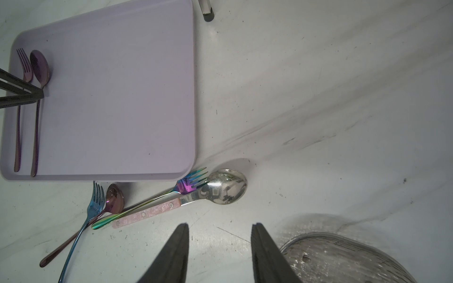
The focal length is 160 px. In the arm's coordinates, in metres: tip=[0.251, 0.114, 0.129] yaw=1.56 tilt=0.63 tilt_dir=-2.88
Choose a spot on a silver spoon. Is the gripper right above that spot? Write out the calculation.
Silver spoon: at (225, 186)
Going straight down, the gripper lands at: (238, 200)
Error right in the image ≈ -0.014 m
Error up in the image ≈ 0.016 m
Image right, in the arm's axes = (cos(yaw), sin(yaw)) = (cos(1.56), sin(1.56)) = (0.011, 1.000)
Image up, in the arm's axes = (-sin(yaw), cos(yaw)) = (-1.000, 0.011)
Move = error right · image right + error up · image up = -0.014 · (0.011, 1.000) + 0.016 · (-1.000, 0.011) = (-0.016, -0.014) m
Goal = tip + move = (0.251, 0.114) + (-0.016, -0.014) = (0.235, 0.100) m
Distance to move = √((-0.016)² + (-0.014)²) = 0.021 m
Lined up (within 0.02 m)? 0.021 ≥ 0.02, so no
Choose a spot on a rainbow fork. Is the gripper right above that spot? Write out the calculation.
Rainbow fork: at (186, 184)
Going straight down, the gripper lands at: (238, 200)
Error right in the image ≈ -0.072 m
Error up in the image ≈ 0.014 m
Image right, in the arm's axes = (cos(yaw), sin(yaw)) = (cos(1.56), sin(1.56)) = (0.011, 1.000)
Image up, in the arm's axes = (-sin(yaw), cos(yaw)) = (-1.000, 0.011)
Move = error right · image right + error up · image up = -0.072 · (0.011, 1.000) + 0.014 · (-1.000, 0.011) = (-0.015, -0.072) m
Goal = tip + move = (0.251, 0.114) + (-0.015, -0.072) = (0.236, 0.042) m
Distance to move = √((-0.015)² + (-0.072)²) = 0.074 m
Lined up (within 0.02 m)? 0.074 ≥ 0.02, so no
